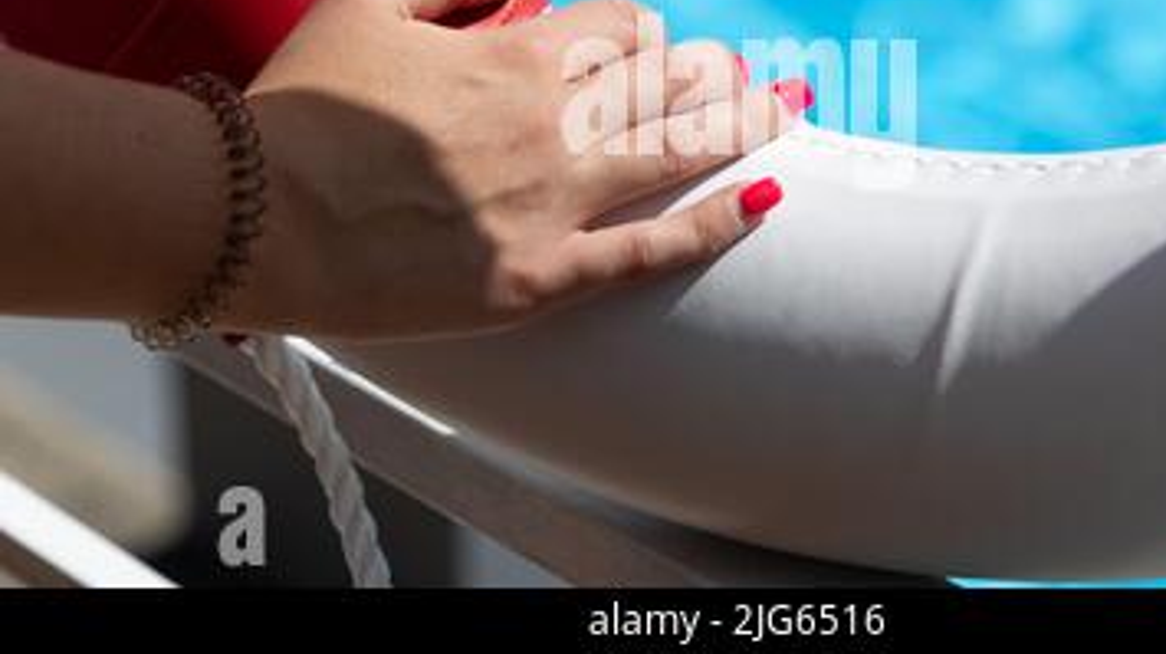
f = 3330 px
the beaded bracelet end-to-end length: 7 cm
